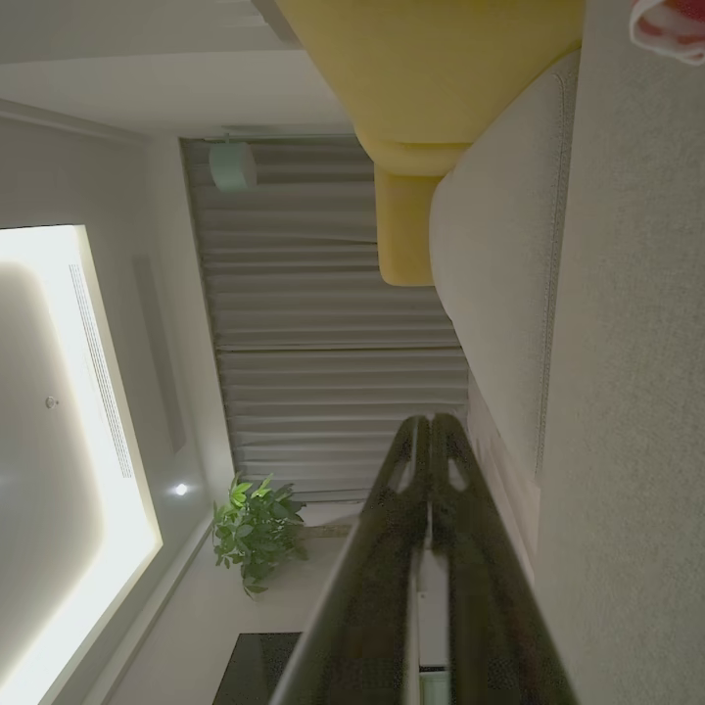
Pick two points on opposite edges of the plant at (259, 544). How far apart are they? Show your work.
Physical size ≈ 72.5 cm
Opposite edges: (256, 489), (262, 591)
Size in pixels = √((262 - 256)² + (591 - 489)²) = 102 px
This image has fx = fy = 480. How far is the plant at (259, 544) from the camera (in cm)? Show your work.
Depth = focal length · physical size / size in pixels = 480 · 72.5 / 102 = 341.2 cm
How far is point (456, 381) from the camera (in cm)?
399.9
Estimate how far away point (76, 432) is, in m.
2.935
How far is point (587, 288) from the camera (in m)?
0.317
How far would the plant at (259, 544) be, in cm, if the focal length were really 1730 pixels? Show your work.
Depth = focal length · physical size / size in pixels = 1730 · 72.5 / 102 = 1229.7 cm
